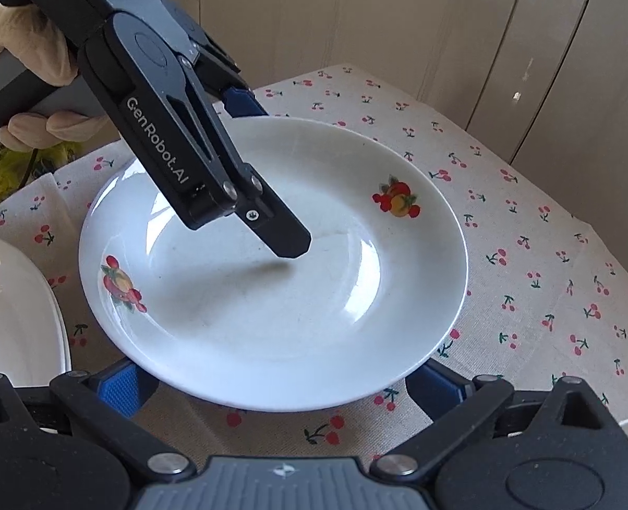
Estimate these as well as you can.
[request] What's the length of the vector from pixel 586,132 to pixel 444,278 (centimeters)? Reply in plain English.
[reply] ~43.0 cm
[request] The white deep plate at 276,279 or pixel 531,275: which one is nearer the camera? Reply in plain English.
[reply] I'd say the white deep plate at 276,279.
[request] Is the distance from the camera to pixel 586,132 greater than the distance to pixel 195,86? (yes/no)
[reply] yes
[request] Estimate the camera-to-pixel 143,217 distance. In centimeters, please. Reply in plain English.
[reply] Depth: 15.5 cm.
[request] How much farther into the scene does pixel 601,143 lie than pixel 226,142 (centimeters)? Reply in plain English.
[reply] 24.8 cm behind.
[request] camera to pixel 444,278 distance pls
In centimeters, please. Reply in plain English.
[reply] Its depth is about 15.4 cm.
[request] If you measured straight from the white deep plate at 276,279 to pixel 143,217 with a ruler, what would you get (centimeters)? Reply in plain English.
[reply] Roughly 6.3 cm in a straight line.
